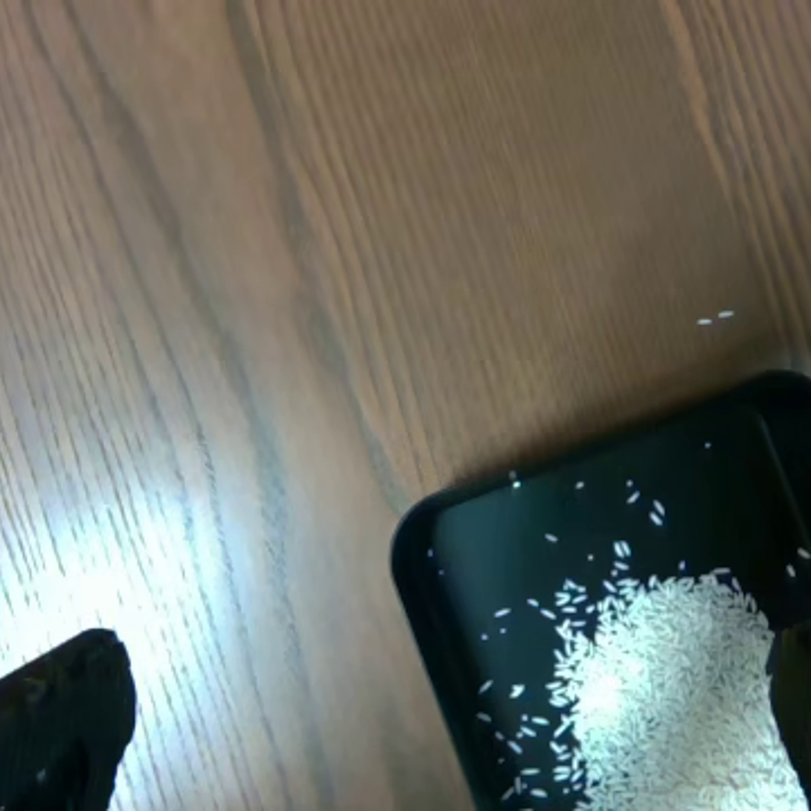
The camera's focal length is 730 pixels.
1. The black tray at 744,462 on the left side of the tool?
nope
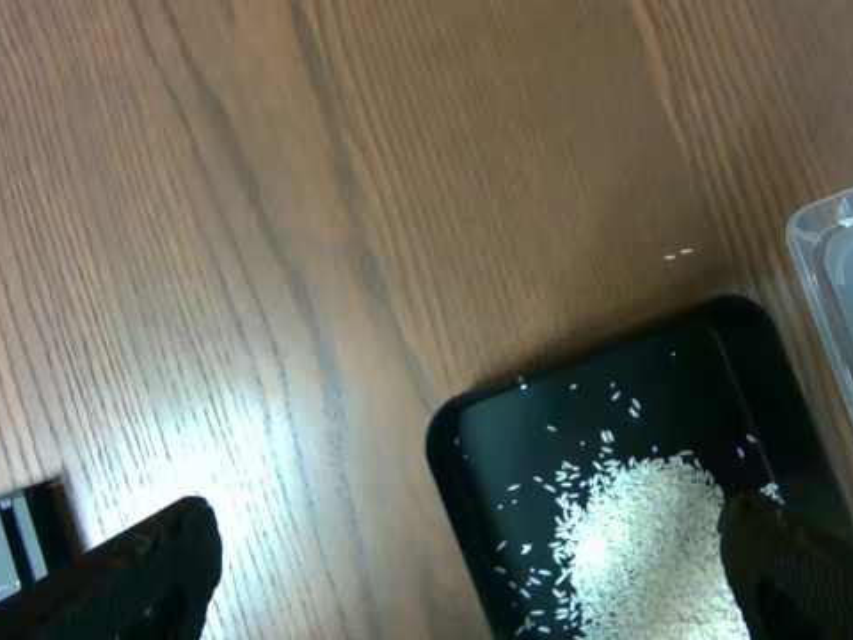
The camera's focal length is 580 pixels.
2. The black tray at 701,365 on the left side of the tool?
nope
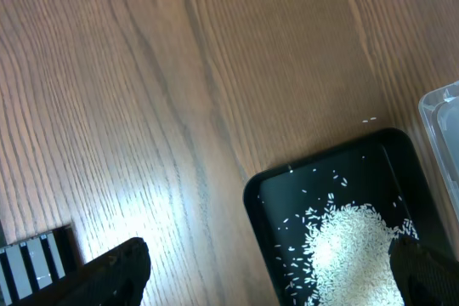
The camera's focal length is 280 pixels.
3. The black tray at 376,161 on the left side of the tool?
nope
